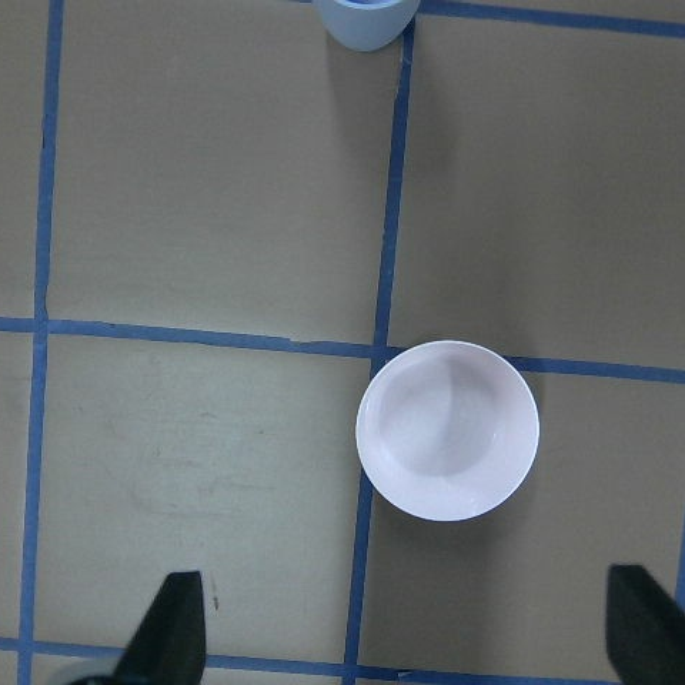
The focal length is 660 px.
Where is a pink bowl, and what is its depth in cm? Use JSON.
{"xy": [447, 428], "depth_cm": 47.3}
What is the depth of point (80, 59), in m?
0.453
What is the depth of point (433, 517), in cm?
43.6
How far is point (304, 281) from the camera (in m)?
0.466
